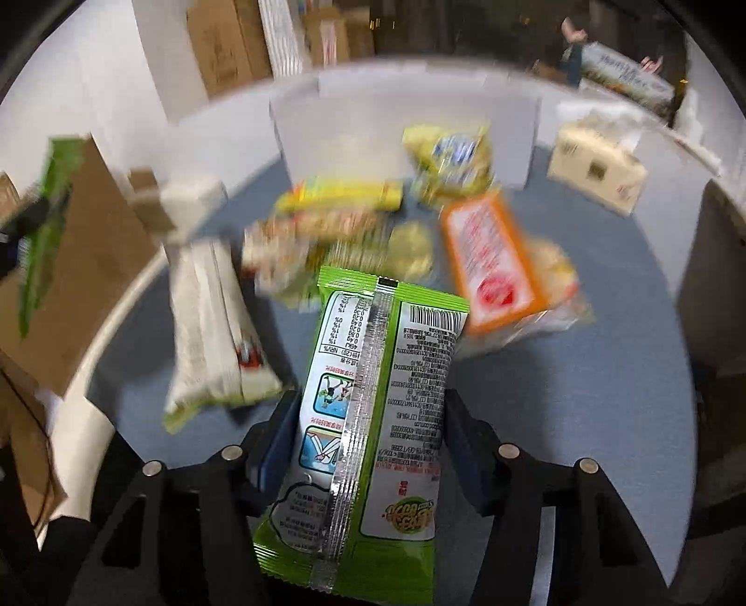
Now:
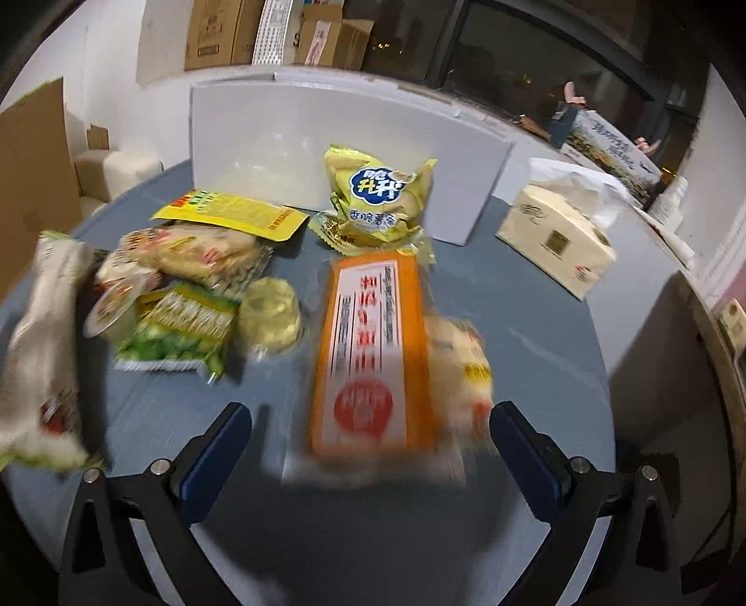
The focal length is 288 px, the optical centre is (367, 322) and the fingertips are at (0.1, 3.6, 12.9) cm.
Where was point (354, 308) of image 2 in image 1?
[469, 235]
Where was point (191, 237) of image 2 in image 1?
[325, 213]
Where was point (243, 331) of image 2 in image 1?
[394, 267]
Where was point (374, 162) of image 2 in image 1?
[446, 132]
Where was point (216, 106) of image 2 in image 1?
[295, 117]
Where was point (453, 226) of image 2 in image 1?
[514, 173]
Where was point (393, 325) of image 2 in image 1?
[500, 239]
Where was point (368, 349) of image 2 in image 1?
[489, 257]
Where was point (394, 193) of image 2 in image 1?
[470, 152]
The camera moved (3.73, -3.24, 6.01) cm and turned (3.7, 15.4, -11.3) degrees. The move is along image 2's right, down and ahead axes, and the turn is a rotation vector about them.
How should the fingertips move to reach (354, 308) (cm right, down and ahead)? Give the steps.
In image 1: (469, 235)
Lens distortion: too large to triangulate
Depth ≈ 15.4 cm
Right of the camera = (x - centre x) × depth / focal length = (354 - 367) × 15.4 / 288 = -0.7 cm
Down from the camera = (y - centre y) × depth / focal length = (308 - 322) × 15.4 / 288 = -0.7 cm
From the fingertips = (right, down, depth) - fingertips = (-0.7, -0.7, 15.4) - (0.1, 3.6, 12.9) = (-0.8, -4.3, 2.5) cm
Would closing now pinch that exact spot? no
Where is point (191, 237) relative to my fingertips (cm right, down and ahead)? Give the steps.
In image 1: (325, 213)
Lens distortion: too large to triangulate
Depth ≈ 15.3 cm
Right of the camera ≈ -11.3 cm
Down from the camera ≈ -5.5 cm
From the fingertips = (right, down, depth) - fingertips = (-11.3, -5.5, 15.3) - (0.1, 3.6, 12.9) = (-11.4, -9.1, 2.4) cm
Would closing now pinch that exact spot? no
